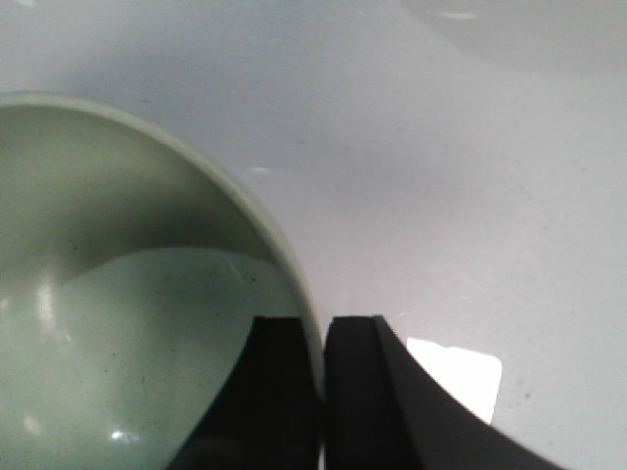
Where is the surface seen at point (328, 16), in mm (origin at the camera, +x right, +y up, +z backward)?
(8, 93, -218)

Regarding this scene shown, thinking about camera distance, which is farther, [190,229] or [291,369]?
[190,229]

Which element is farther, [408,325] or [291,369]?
[408,325]

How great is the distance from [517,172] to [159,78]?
169 millimetres

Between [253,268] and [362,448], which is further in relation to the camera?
[253,268]

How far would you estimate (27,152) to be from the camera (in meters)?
0.148

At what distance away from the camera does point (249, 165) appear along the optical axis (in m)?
0.226

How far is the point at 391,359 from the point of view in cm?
9.3

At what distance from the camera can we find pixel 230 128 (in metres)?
0.226

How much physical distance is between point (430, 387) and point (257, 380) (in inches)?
1.22

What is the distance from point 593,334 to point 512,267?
1.75 inches

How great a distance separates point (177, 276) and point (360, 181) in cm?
9.2

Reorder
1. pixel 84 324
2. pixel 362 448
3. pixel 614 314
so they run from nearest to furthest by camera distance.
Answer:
1. pixel 362 448
2. pixel 84 324
3. pixel 614 314

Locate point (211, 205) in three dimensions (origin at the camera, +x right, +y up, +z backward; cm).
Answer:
(-3.5, 0.6, -16.8)

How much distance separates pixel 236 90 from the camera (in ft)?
0.736

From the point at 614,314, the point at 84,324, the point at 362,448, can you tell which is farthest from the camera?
the point at 614,314

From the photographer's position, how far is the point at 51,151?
14.9 cm

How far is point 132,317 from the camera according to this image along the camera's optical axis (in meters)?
0.173

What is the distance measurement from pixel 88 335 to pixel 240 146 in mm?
104

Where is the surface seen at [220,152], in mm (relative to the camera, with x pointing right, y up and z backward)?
(-42, 34, -227)

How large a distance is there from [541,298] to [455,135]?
0.081 meters

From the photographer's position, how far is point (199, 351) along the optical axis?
17.2 cm

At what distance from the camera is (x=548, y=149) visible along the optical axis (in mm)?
211
